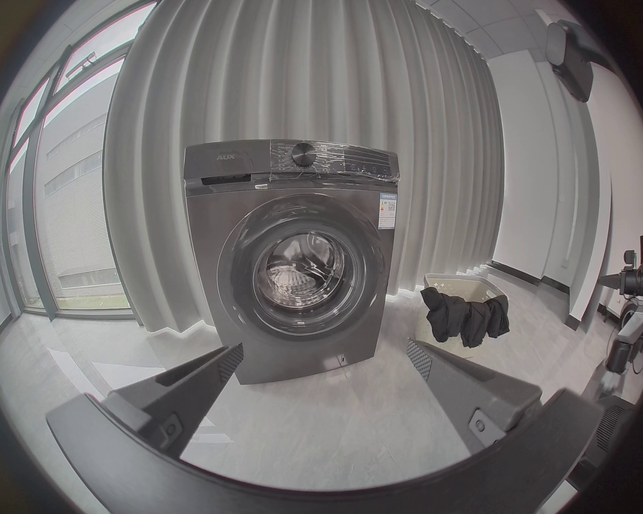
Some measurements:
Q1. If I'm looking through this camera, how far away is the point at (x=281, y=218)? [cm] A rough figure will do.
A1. 40 centimeters

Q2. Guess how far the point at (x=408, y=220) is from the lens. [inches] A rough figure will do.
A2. 41 inches

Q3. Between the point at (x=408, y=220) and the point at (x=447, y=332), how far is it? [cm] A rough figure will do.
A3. 73 centimeters

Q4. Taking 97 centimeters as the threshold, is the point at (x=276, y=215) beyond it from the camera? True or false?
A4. False

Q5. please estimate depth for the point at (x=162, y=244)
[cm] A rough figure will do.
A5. 67 centimeters

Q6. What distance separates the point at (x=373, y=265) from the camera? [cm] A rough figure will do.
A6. 50 centimeters

